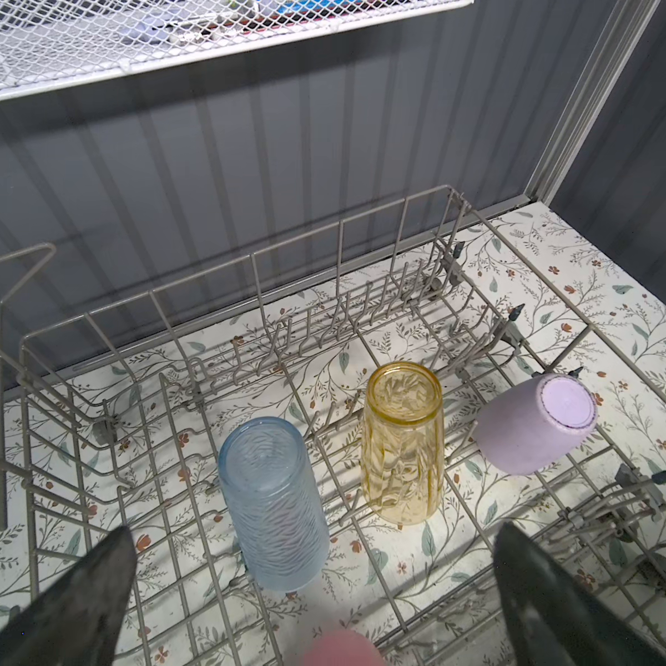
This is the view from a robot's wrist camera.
1. Dragging the mouse pointer from the lavender tumbler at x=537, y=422 to the blue cup in this image, which way would it move, left or right?
left
2. Would the lavender tumbler mostly fit inside a crop of the image's right half?
yes
